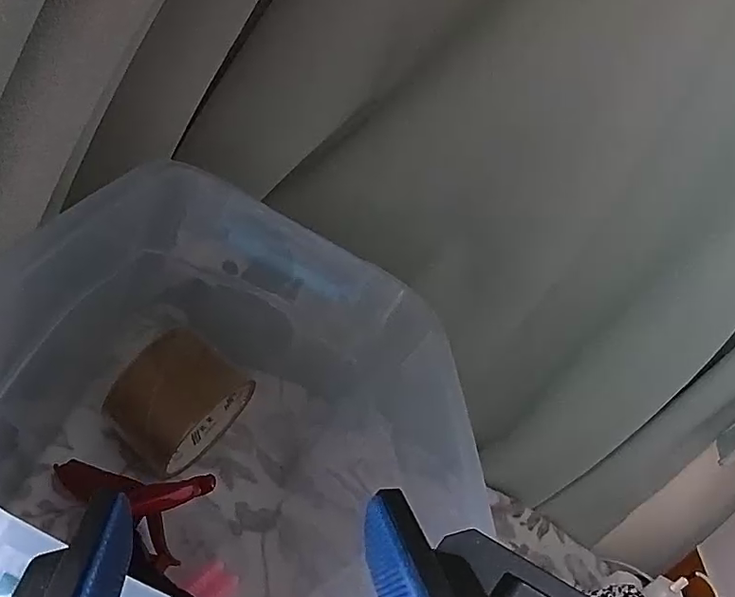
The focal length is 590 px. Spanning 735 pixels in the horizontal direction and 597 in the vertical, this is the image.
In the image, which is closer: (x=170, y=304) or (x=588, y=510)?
(x=170, y=304)

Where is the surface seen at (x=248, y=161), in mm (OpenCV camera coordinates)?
(-84, -100, 409)

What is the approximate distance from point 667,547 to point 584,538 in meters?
0.12

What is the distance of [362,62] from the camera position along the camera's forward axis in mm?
384

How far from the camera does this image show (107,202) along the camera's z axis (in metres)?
0.24

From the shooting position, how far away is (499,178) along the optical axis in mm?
412

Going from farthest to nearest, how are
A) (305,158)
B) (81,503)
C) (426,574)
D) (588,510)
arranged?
(588,510), (305,158), (81,503), (426,574)

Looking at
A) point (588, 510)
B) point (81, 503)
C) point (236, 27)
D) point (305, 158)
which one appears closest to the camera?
point (81, 503)

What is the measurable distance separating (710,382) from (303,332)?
393 millimetres

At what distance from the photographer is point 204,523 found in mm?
327

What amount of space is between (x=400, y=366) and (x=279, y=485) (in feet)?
0.41

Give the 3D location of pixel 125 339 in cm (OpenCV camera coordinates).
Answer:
(-15.6, 2.5, 35.3)

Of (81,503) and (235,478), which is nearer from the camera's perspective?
(81,503)

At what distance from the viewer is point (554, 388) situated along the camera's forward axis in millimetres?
498

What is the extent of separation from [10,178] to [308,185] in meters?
0.29

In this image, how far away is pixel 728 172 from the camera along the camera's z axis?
40.3cm

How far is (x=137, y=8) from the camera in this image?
15.2 centimetres

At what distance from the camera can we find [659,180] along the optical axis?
413 millimetres

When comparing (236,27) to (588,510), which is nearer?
(236,27)

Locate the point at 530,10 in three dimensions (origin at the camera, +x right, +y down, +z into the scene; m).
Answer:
(0.118, -0.193, 0.351)

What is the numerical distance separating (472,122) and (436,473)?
243 mm

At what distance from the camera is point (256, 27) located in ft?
1.20

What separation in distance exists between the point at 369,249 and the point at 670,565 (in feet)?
1.78
